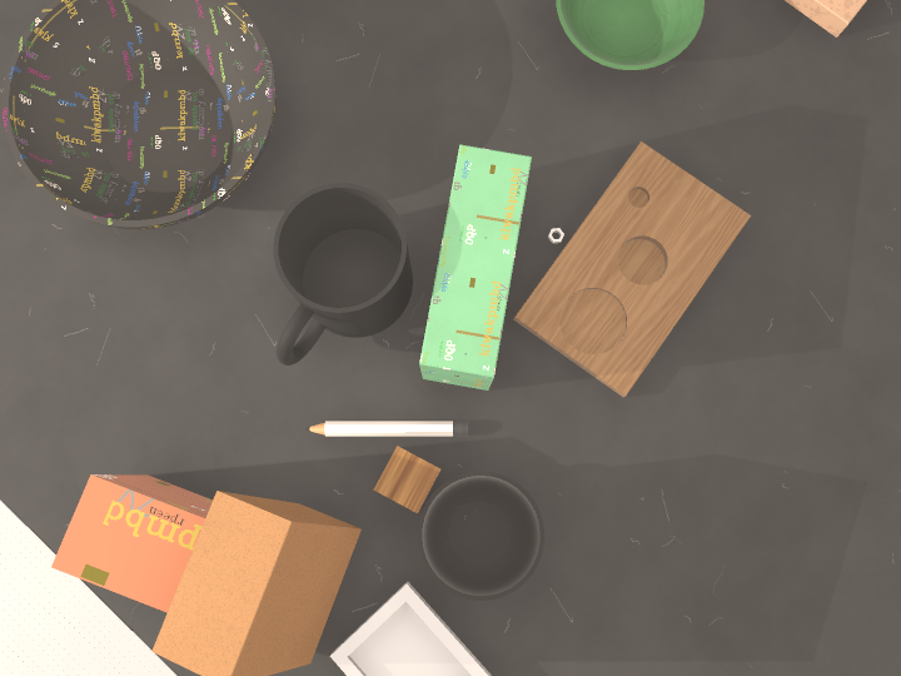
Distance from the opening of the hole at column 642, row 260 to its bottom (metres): 0.01
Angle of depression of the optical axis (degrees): 81
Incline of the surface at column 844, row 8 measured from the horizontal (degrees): 0
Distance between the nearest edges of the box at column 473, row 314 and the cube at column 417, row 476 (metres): 0.05
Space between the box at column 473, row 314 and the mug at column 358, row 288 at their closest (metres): 0.02
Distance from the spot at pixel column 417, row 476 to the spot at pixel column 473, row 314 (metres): 0.12
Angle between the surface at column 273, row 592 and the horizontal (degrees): 76
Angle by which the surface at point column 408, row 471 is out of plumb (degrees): 90
